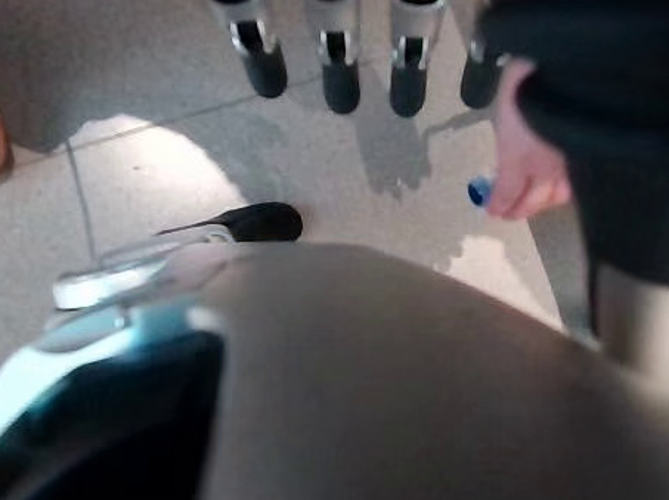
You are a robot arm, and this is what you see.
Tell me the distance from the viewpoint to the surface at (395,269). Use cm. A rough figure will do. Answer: 15 cm
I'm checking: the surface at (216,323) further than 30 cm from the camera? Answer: No
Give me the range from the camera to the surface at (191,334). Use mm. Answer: 93 mm
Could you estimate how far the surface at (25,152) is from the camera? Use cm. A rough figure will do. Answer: 59 cm
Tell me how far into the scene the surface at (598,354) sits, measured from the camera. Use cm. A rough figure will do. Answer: 10 cm
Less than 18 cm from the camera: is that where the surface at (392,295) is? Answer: Yes
